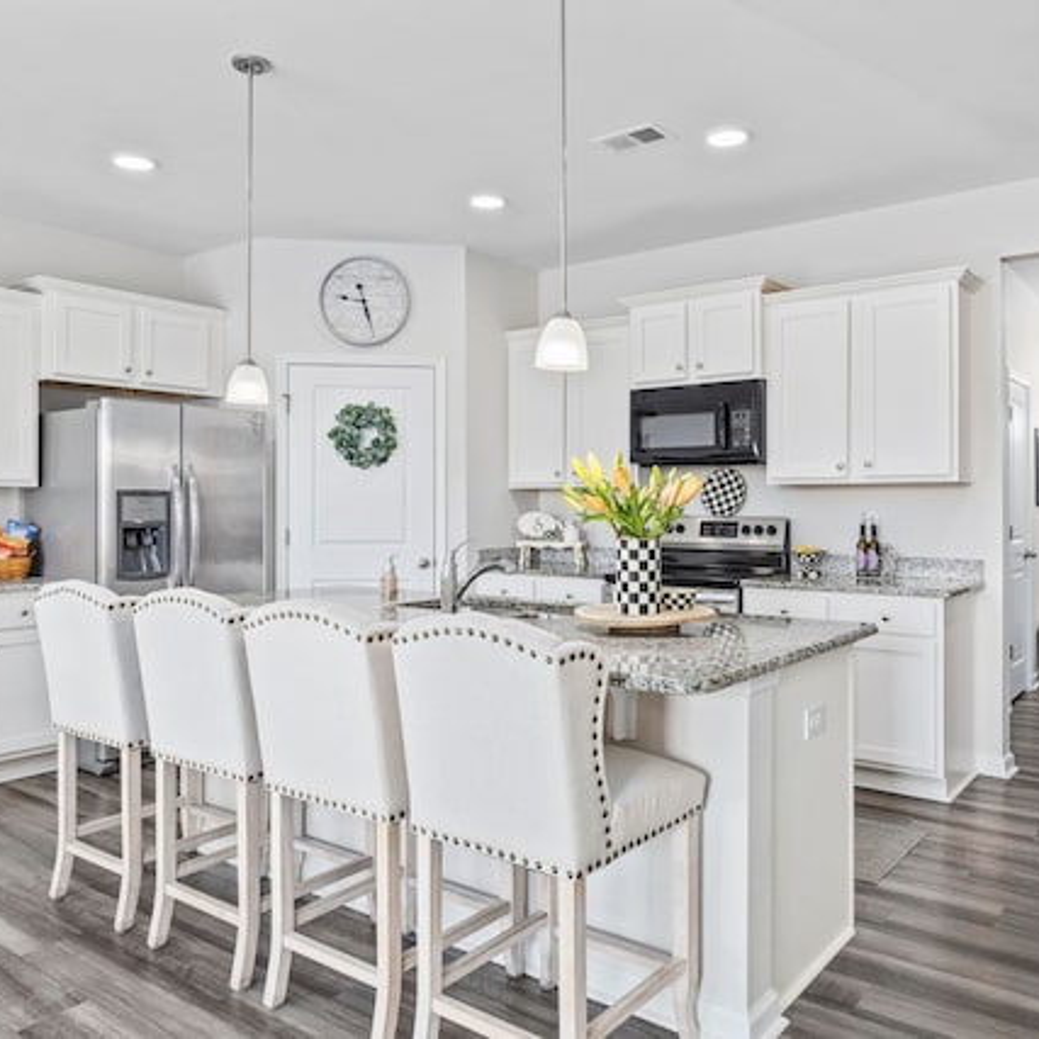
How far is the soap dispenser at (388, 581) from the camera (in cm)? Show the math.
Opposite edges: (388, 557), (390, 606)
Real size ≈ 16.7 cm
Size in the image = √((390 − 388)² + (606 − 557)²) = 49 px
Focal length ≈ 930 px
Depth = focal length × real size / size in the image = 930 × 16.7 / 49 = 317.0 cm
